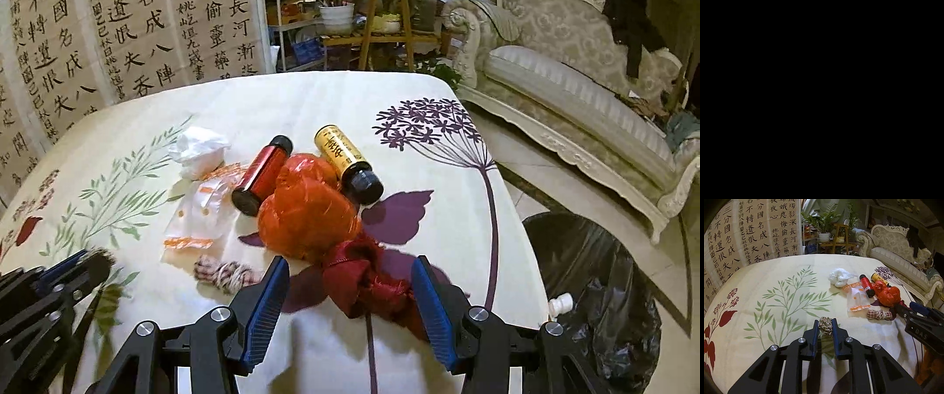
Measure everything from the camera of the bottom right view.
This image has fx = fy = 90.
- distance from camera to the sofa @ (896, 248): 125.9 centimetres
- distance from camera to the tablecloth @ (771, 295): 18.6 centimetres
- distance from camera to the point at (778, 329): 13.3 centimetres
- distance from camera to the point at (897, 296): 14.6 centimetres
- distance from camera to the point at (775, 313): 15.2 centimetres
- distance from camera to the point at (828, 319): 12.3 centimetres
